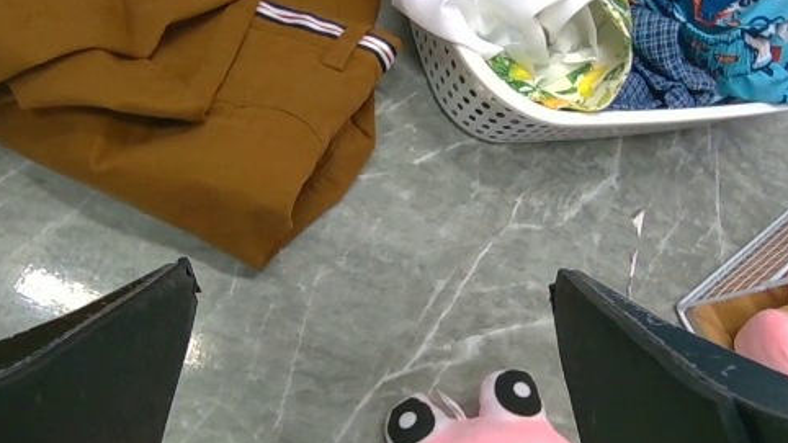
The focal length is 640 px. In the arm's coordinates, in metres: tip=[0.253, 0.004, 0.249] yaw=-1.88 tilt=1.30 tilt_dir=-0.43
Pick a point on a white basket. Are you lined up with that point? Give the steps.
White basket: at (496, 115)
Spot straight below the gripper: (217, 389)
Offset right in the image ≈ 0.151 m
Offset up in the image ≈ 0.178 m
Image right, in the arm's axes = (cos(yaw), sin(yaw)) = (cos(-1.88), sin(-1.88)) = (-0.304, -0.953)
Image up, in the arm's axes = (-sin(yaw), cos(yaw)) = (0.953, -0.304)
Move = offset right × image right + offset up × image up = 0.151 × (-0.304, -0.953) + 0.178 × (0.953, -0.304) = (0.124, -0.198) m
Goal = tip + move = (0.253, 0.004) + (0.124, -0.198) = (0.377, -0.194) m
Length of the move = √(0.124² + (-0.198)²) = 0.234 m
Lined up (within 0.02 m)? 0.234 ≥ 0.02, so no
